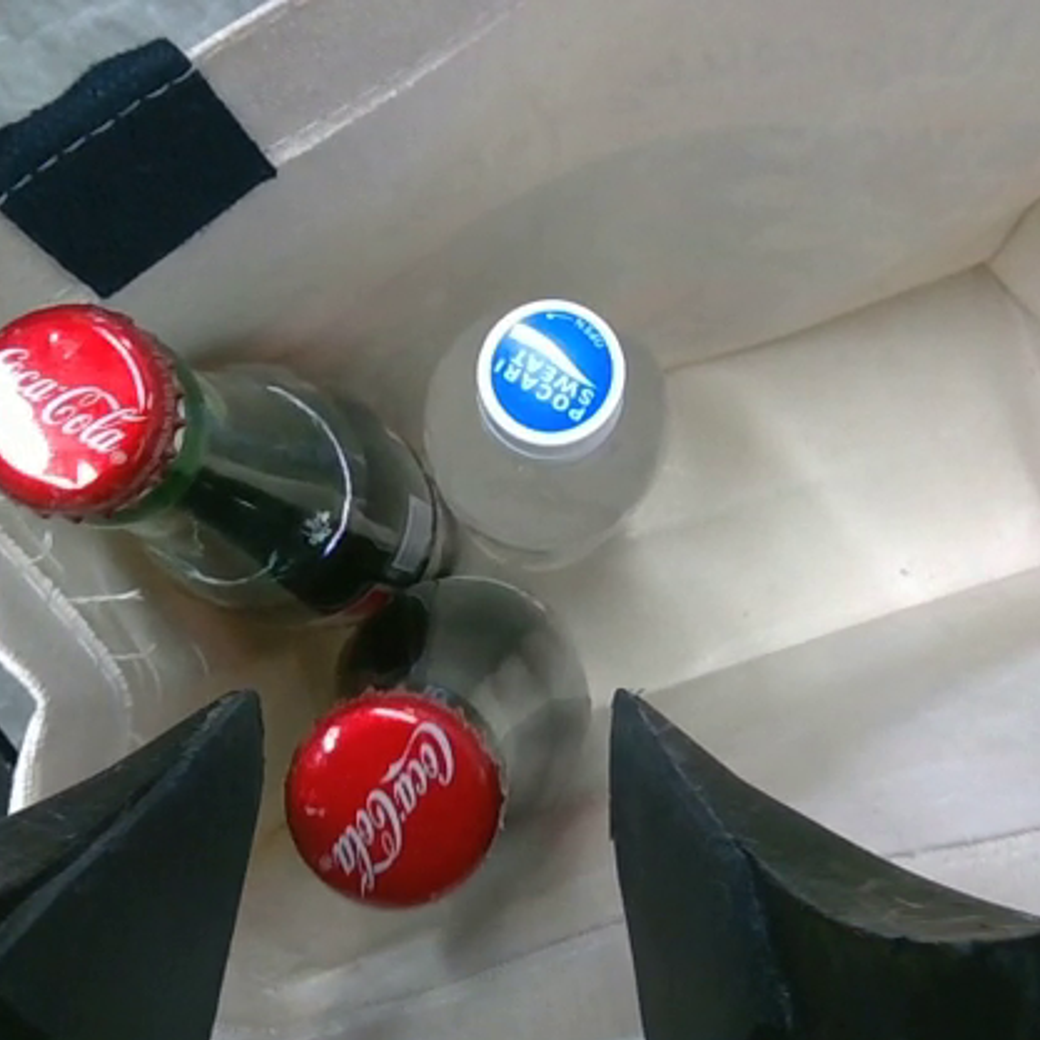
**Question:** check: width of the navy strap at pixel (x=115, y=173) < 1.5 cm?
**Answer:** nope

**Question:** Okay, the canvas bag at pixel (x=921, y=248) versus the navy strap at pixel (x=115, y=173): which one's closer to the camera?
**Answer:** the navy strap

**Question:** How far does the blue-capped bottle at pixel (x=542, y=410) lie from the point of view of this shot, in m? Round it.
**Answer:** 0.19 m

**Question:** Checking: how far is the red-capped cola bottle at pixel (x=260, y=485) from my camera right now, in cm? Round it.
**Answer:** 18 cm

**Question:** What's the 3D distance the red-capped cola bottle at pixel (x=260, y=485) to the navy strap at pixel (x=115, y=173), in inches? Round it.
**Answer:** 2 in

